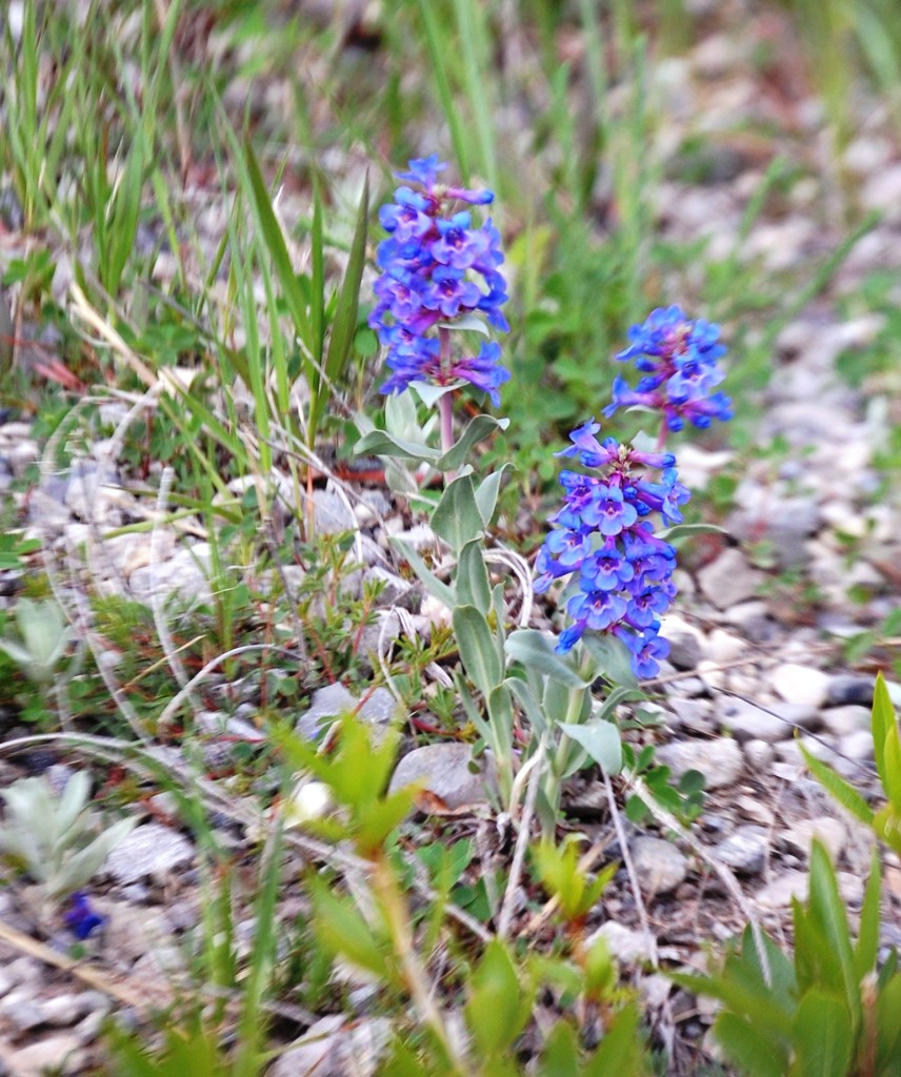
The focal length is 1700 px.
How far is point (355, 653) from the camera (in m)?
0.497
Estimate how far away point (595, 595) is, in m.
0.420
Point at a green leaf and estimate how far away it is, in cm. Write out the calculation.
Location: (345, 310)
Edges: (315, 429), (366, 175)
Apparent span = sqrt((366 - 315)^2 + (429 - 175)^2) = 259 px
Physical span: about 8.0 cm
Distance = focal length * physical span / apparent span = 1700 * 8.0 / 259 = 52.5 cm
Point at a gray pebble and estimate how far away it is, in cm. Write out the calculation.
Location: (444, 773)
Edges: (398, 764), (487, 784)
Apparent span = sqrt((487 - 398)^2 + (784 - 764)^2) = 91 px
Physical span: about 2.6 cm
Distance = focal length * physical span / apparent span = 1700 * 2.6 / 91 = 48.6 cm
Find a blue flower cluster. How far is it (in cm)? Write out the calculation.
Location: (615, 545)
Edges: (599, 424), (636, 674)
Apparent span = sqrt((636 - 599)^2 + (674 - 424)^2) = 253 px
Physical span: about 6.2 cm
Distance = focal length * physical span / apparent span = 1700 * 6.2 / 253 = 41.7 cm
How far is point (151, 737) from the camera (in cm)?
45.7
